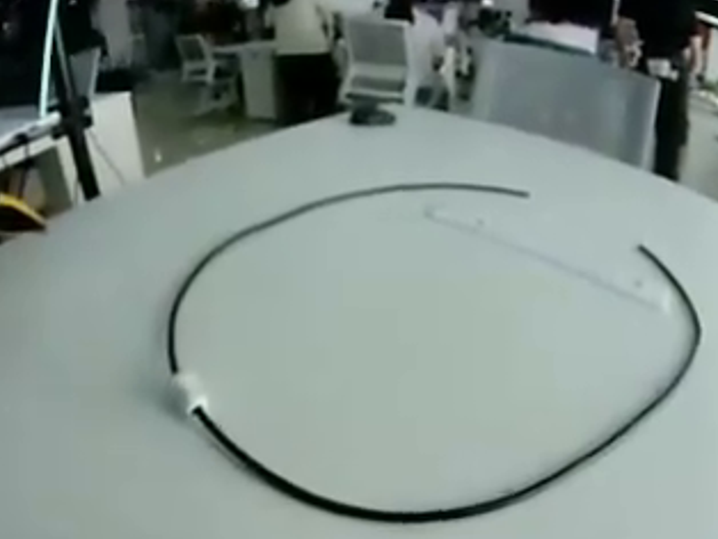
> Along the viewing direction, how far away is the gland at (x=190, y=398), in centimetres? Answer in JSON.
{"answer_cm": 29.4}
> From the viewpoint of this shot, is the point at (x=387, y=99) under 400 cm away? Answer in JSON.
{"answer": true}
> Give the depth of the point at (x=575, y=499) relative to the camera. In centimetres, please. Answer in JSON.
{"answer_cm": 24.8}
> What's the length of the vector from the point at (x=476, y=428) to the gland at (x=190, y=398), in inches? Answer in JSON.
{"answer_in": 7.4}
